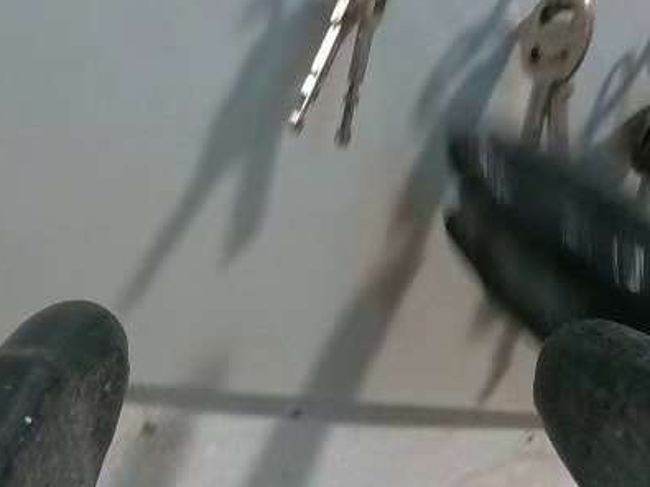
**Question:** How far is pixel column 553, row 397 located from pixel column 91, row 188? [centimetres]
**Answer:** 13.0

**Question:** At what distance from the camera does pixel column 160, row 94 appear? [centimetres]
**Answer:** 17.8

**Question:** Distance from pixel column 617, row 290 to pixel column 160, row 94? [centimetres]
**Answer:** 12.4

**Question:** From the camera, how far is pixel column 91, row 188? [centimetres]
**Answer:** 17.9

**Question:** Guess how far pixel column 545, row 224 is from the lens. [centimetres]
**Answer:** 17.2

